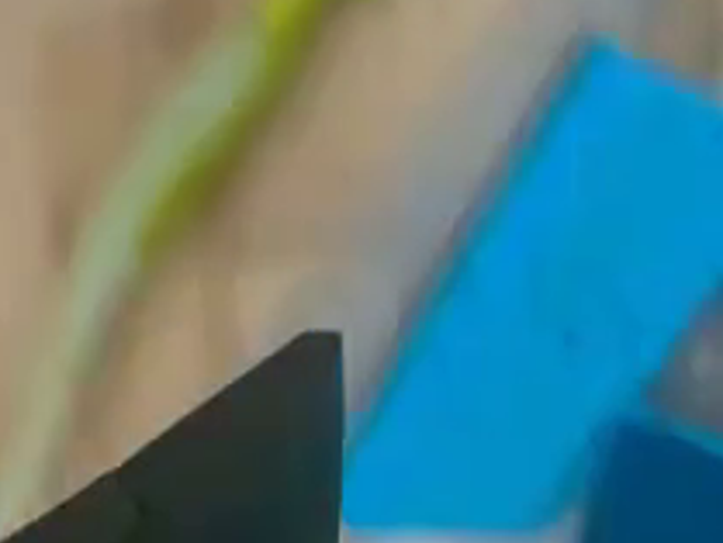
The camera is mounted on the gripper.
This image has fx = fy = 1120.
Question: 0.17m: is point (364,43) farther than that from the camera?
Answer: yes

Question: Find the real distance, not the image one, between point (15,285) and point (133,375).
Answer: The 3D distance between point (15,285) and point (133,375) comes to 0.045m.

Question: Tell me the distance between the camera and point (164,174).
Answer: In camera coordinates, point (164,174) has a depth of 0.284m.

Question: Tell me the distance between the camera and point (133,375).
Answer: Measured from the camera, point (133,375) is 0.308m away.

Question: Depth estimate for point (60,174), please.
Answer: The distance from the camera to point (60,174) is 0.318m.

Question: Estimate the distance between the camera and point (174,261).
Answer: The range from the camera to point (174,261) is 0.305m.

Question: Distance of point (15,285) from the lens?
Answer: The scene depth at point (15,285) is 0.322m.

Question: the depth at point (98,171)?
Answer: The depth of point (98,171) is 0.314m.

